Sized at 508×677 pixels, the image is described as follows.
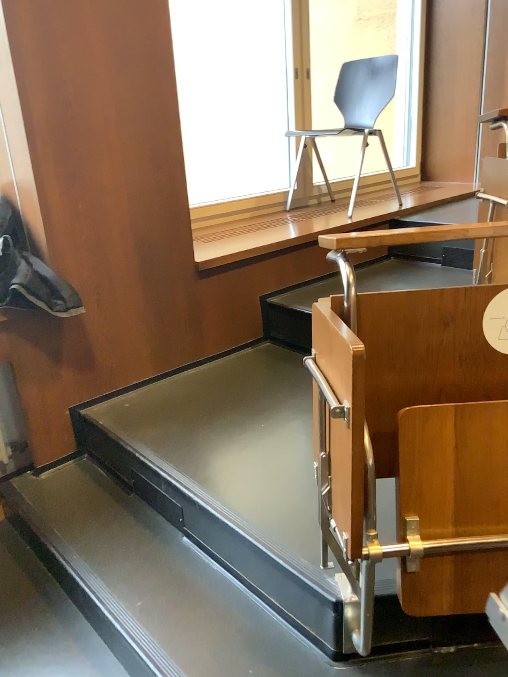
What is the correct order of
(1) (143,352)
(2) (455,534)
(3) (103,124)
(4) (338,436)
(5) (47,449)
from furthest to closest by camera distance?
(1) (143,352) → (5) (47,449) → (3) (103,124) → (2) (455,534) → (4) (338,436)

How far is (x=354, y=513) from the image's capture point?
1.01 metres

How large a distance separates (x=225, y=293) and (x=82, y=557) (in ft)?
4.14

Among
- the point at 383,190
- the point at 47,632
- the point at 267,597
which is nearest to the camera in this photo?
the point at 267,597

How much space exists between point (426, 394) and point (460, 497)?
8.2 inches

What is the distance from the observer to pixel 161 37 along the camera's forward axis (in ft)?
6.59

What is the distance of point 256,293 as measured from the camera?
267cm

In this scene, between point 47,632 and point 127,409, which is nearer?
point 47,632

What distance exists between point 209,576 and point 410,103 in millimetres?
3745

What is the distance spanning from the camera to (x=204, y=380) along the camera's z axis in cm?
239

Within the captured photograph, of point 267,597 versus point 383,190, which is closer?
point 267,597

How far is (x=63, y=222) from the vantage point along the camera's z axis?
1.95 m

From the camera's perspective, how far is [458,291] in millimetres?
1099

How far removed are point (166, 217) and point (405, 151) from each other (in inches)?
106

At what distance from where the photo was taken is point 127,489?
6.35ft

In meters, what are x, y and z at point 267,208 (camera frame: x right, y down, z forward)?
(0.09, -0.74, 3.41)

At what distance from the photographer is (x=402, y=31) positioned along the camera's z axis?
4082mm

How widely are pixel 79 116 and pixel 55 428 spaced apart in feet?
3.66

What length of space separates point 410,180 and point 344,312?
3496mm

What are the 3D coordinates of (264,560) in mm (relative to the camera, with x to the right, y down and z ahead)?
(29, 577, 1416)

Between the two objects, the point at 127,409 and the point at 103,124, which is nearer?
the point at 103,124

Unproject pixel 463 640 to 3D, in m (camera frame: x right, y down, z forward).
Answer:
(0.49, 0.72, 1.31)

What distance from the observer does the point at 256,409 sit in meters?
2.13
